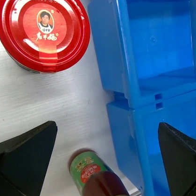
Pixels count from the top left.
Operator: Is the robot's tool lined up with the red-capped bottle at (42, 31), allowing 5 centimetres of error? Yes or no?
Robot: No
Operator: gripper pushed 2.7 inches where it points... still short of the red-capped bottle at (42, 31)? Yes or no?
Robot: No
